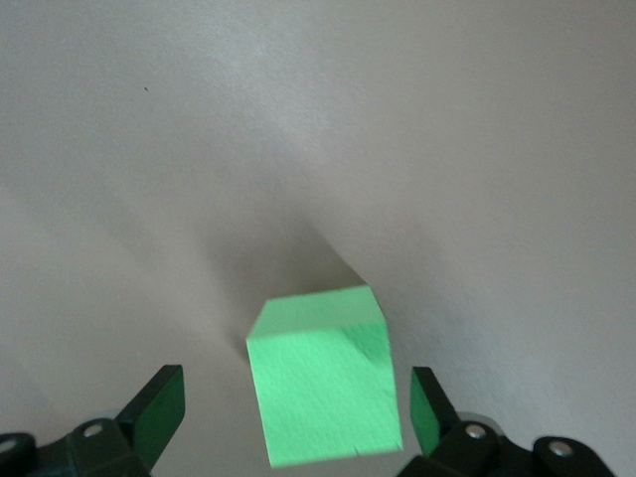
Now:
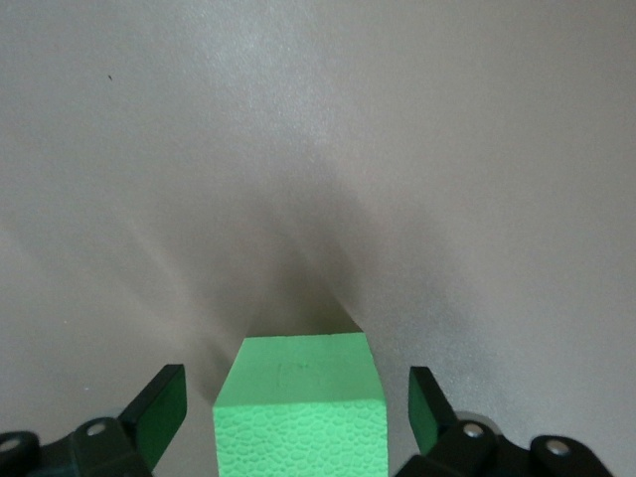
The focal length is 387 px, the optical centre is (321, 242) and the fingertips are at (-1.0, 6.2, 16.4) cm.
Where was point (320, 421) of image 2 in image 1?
[335, 345]
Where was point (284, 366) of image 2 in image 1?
[302, 312]
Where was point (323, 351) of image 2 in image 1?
[334, 301]
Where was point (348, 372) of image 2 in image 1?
[356, 310]
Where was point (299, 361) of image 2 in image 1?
[314, 308]
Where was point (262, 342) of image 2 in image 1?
[282, 300]
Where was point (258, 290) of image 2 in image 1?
[270, 269]
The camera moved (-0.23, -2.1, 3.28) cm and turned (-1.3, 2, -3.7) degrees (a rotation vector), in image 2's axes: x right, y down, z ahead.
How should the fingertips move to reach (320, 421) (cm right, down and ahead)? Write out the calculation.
Same point in image 1: (335, 345)
Lens distortion: small
With the camera's turn undone = (335, 345) rotated by (1.3, -2, 3.7) degrees = (315, 336)
Parallax in y = 336 - 421 = -85 px
Pixels from centre = 336 - 242 = 94 px
Depth = (focal length * move down - pixels from centre * move ahead) / parallax = (387 * (-2.1) - 94 * 3.28) / (-85) = (-812.7 - 308.32) / (-85) = -1121.02 / (-85) = 13.2 cm
Right of the camera = (x - centre x) * depth / focal length = (320 - 321) * 13.2 / 387 = 0.0 cm
Down from the camera = (y - centre y) * depth / focal length = (421 - 242) * 13.2 / 387 = 6.1 cm
Offset = (right, down, depth) - fingertips = (0.0, 6.1, 13.2) - (-1.0, 6.2, 16.4) = (1.0, -0.1, -3.2) cm
Between the fingers? maybe
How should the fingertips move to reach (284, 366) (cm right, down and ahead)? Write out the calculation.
Same point in image 1: (302, 312)
Lens distortion: small
With the camera's turn undone = (302, 312) rotated by (1.3, -2, 3.7) degrees = (284, 301)
Parallax in y = 301 - 366 = -65 px
Pixels from centre = 301 - 242 = 59 px
Depth = (focal length * move down - pixels from centre * move ahead) / parallax = (387 * (-2.1) - 59 * 3.28) / (-65) = (-812.7 - 193.52) / (-65) = -1006.22 / (-65) = 15.5 cm
Right of the camera = (x - centre x) * depth / focal length = (284 - 321) * 15.5 / 387 = -1.5 cm
Down from the camera = (y - centre y) * depth / focal length = (366 - 242) * 15.5 / 387 = 5.0 cm
Offset = (right, down, depth) - fingertips = (-1.5, 5.0, 15.5) - (-1.0, 6.2, 16.4) = (-0.5, -1.2, -0.9) cm
Between the fingers? maybe
